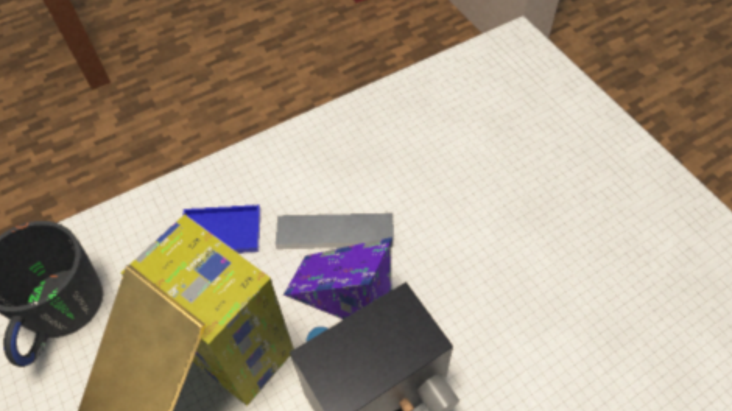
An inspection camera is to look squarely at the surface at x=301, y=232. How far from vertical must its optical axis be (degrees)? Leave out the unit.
0
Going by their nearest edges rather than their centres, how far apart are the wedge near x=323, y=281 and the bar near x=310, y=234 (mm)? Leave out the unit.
7
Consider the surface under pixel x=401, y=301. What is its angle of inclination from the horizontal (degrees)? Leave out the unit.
0
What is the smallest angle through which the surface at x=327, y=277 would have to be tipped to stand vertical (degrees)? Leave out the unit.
43
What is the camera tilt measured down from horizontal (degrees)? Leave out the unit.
58
